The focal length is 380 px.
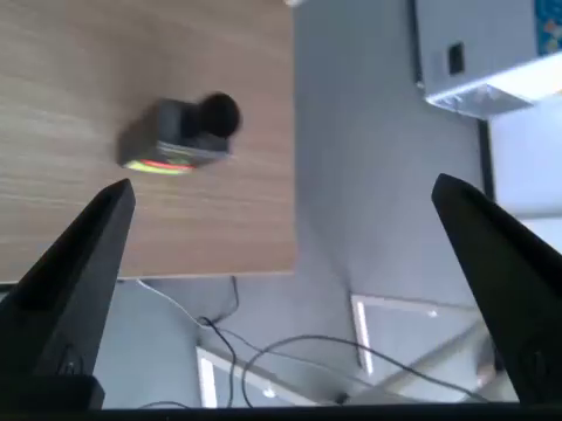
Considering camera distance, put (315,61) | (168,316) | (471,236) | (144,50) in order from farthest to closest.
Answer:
(315,61) > (168,316) > (144,50) > (471,236)

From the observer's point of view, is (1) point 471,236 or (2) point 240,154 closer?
(1) point 471,236

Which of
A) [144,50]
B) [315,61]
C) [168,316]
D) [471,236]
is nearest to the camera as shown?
[471,236]

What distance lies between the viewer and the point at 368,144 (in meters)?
1.73

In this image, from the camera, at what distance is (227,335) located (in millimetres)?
1244

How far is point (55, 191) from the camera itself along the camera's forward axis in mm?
305

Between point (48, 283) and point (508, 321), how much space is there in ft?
0.34

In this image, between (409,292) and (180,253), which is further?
(409,292)

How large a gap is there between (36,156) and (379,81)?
1.75 metres

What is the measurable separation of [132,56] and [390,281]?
1.59m

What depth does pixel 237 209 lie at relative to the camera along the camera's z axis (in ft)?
1.38

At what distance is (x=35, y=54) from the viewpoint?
0.982 ft

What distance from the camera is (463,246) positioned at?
0.364 feet

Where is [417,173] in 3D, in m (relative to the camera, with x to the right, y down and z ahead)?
(0.666, -0.182, 1.921)

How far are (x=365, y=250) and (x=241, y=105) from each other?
4.358 ft

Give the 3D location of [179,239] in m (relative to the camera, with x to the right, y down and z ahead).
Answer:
(-0.101, 0.028, 0.375)

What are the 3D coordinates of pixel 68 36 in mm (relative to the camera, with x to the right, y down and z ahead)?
(-185, -152, 316)

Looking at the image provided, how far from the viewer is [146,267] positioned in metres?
0.35

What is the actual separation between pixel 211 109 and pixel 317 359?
137.3cm

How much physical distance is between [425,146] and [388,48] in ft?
1.71

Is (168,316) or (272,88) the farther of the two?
(168,316)

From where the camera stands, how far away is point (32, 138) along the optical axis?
296 millimetres

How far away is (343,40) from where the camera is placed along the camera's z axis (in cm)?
168.8
